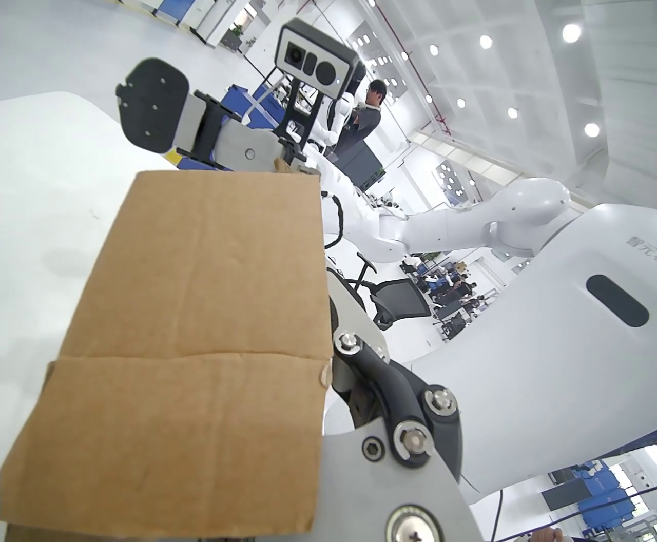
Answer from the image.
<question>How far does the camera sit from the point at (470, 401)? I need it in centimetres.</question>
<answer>32.2</answer>
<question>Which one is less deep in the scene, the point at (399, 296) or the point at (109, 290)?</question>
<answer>point at (109, 290)</answer>
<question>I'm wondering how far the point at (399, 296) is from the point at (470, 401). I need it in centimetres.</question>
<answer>146.1</answer>
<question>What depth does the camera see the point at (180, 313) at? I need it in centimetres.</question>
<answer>6.7</answer>
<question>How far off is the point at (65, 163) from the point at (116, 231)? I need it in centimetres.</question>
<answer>46.3</answer>
